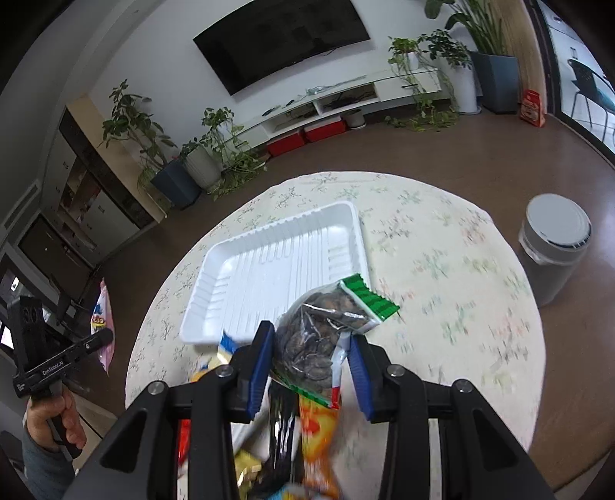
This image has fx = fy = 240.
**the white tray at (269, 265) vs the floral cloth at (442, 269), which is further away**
the white tray

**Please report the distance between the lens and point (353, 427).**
approx. 16.5 cm

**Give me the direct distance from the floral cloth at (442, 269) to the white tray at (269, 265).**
approx. 22.8 cm

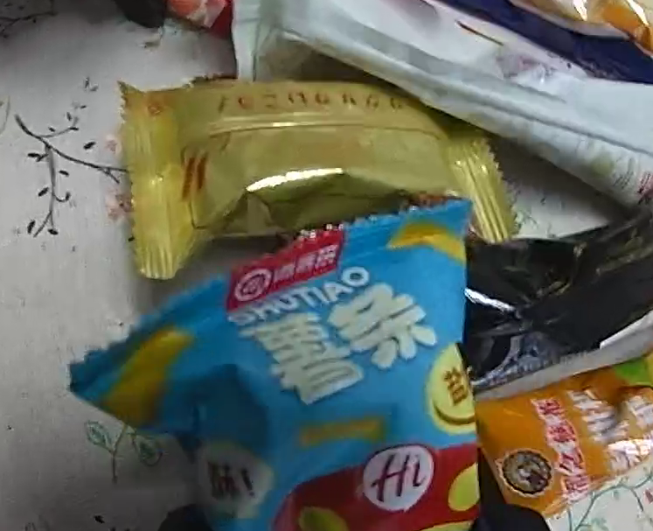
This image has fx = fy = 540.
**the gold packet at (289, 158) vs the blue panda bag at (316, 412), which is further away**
the gold packet

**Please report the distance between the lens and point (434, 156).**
approx. 11.2 cm

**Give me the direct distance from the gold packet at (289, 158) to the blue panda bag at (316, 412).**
approx. 4.9 cm

